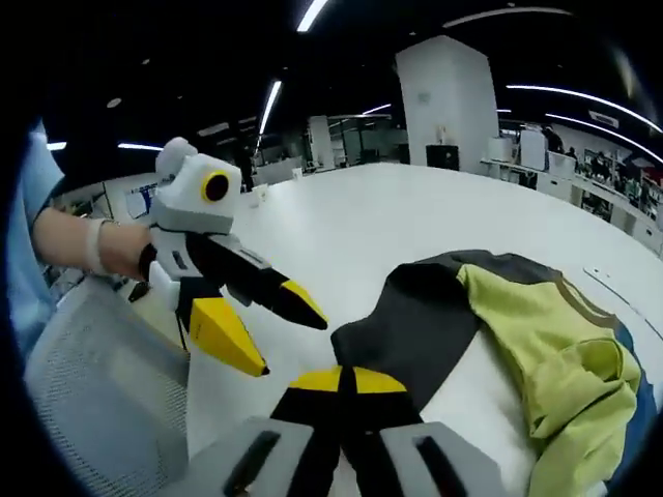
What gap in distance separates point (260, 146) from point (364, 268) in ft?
19.202

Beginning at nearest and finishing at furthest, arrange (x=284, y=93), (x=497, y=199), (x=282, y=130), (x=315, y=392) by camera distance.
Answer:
(x=315, y=392) → (x=497, y=199) → (x=284, y=93) → (x=282, y=130)

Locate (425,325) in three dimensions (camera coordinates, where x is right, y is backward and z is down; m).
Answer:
(0.079, -0.193, 0.059)

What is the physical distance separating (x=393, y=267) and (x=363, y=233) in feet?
0.453

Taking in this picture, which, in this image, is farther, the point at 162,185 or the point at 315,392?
the point at 162,185

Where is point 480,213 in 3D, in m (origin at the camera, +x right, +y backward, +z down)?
(0.320, -0.428, -0.117)

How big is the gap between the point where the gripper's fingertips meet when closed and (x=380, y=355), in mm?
52

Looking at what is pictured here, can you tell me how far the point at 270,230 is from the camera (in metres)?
0.533

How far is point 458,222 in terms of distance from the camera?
0.400m

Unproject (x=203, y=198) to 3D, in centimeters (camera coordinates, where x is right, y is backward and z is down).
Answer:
(-10.4, -13.5, -5.0)

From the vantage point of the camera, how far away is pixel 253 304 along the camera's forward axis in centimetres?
27.3

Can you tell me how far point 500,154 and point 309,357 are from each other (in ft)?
8.723

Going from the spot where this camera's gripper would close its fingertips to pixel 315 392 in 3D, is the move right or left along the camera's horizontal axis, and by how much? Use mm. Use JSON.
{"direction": "left", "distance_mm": 23}

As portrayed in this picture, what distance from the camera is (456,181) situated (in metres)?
0.717

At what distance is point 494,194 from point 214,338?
0.767 meters

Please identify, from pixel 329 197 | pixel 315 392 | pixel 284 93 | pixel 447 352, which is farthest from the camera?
pixel 284 93

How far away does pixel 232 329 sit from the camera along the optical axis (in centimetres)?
9.2

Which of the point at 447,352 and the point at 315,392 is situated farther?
the point at 447,352

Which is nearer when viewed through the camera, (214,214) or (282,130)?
(214,214)

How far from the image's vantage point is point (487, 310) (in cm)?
18.2

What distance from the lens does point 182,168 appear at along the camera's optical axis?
0.119m

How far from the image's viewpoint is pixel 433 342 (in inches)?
6.85

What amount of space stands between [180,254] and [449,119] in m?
2.870

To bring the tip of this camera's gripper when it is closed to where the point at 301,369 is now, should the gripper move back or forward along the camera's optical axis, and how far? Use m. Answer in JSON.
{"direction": "forward", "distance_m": 0.051}

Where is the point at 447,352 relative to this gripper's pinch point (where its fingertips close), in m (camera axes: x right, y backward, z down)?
(0.078, -0.034, 0.020)

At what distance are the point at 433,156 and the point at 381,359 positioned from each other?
105.68 inches

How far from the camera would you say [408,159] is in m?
3.049
